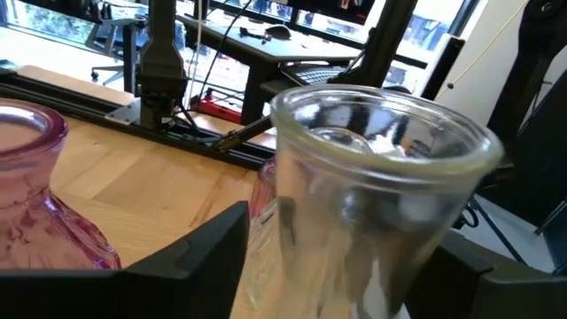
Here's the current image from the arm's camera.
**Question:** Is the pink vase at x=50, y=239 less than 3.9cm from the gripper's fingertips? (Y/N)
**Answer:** N

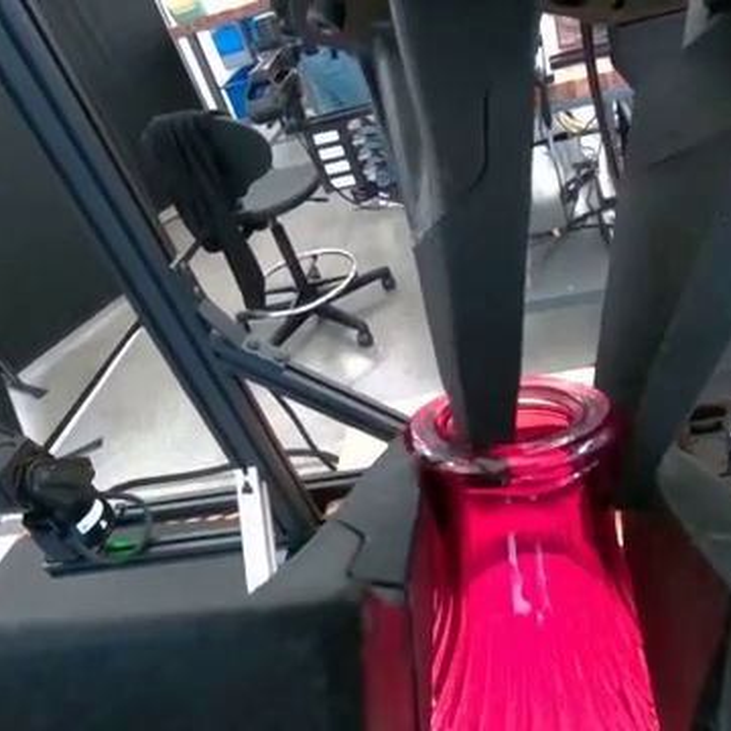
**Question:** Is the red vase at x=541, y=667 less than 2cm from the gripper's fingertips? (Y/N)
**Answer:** N

